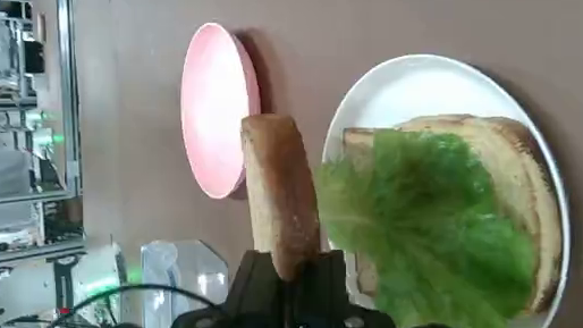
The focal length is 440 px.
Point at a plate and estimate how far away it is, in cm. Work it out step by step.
Position in the image: (219, 89)
Edges: (220, 25), (220, 198)
Span in the image = 198 - 25 = 173 px
Real span ≈ 19.0 cm
Distance = focal length · real span / span in the image = 440 · 19.0 / 173 = 48.3 cm
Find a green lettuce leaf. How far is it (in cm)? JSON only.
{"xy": [415, 208], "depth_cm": 23.4}
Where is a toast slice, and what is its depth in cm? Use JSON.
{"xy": [501, 142], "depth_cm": 20.9}
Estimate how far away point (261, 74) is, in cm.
45.2
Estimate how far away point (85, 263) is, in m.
1.112
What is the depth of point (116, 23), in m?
1.028
